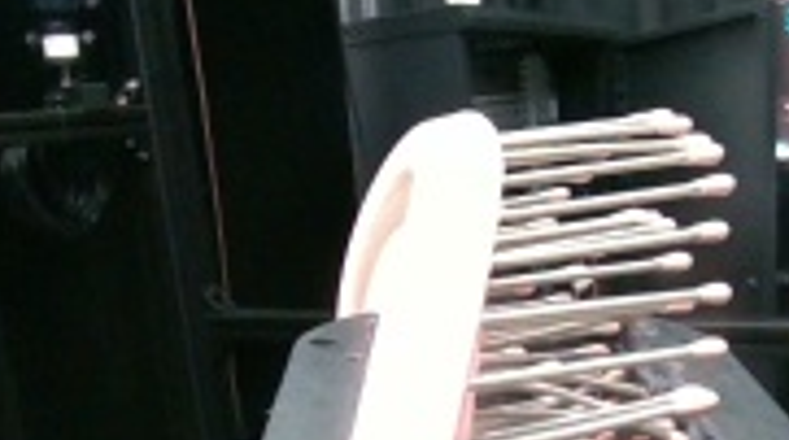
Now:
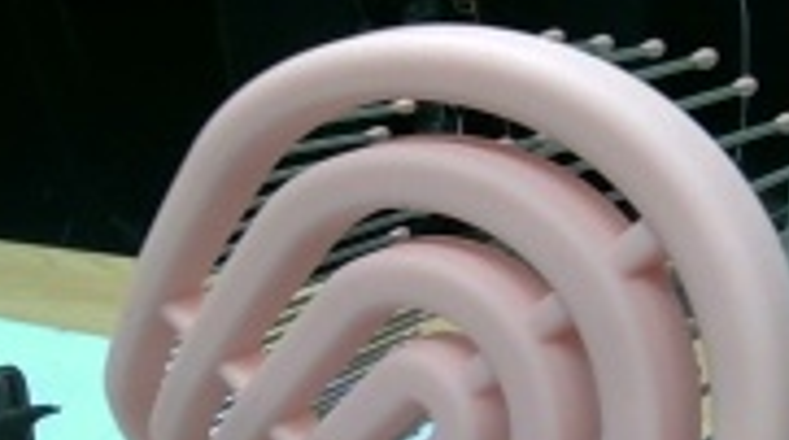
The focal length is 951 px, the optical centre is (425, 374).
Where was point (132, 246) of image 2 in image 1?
out of view
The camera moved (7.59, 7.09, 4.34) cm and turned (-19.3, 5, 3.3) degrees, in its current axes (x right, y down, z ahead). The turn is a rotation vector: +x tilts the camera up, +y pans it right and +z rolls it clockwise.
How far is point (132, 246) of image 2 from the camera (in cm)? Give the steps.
In image 1: out of view, so can't triangulate
Depth by eye: about 153.4 cm
